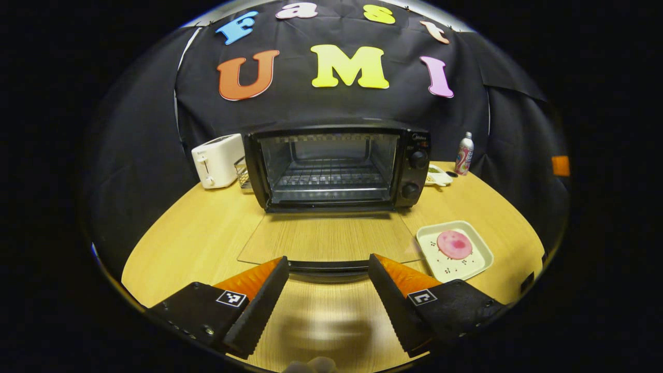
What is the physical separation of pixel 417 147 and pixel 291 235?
283 millimetres

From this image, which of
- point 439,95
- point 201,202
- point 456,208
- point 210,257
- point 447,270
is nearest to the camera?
point 447,270

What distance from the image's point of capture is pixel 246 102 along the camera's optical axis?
54.1 cm

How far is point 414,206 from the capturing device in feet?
1.113

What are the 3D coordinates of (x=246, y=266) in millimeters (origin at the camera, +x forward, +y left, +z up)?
(216, 135, -138)

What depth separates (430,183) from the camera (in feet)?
1.361

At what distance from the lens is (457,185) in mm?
413

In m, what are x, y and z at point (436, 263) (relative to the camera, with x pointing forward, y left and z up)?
(0.196, -0.167, -0.130)

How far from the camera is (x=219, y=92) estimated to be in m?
0.489

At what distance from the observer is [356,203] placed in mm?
315

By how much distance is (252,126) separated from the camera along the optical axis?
598 mm

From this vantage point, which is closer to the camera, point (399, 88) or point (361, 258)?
point (361, 258)

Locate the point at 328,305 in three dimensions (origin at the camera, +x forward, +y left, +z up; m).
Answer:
(0.161, 0.002, -0.164)

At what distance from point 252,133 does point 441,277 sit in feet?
1.303

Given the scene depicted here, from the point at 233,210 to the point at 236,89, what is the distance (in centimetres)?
59.9

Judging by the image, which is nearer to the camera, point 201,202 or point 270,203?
point 270,203

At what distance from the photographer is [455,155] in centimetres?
70.8

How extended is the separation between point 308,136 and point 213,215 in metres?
0.312

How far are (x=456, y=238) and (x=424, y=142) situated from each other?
21.0 centimetres

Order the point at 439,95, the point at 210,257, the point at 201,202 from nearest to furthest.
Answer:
the point at 210,257 → the point at 201,202 → the point at 439,95

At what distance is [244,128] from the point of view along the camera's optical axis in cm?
59.6

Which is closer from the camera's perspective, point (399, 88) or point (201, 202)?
point (201, 202)

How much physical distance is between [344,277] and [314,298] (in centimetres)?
5.2
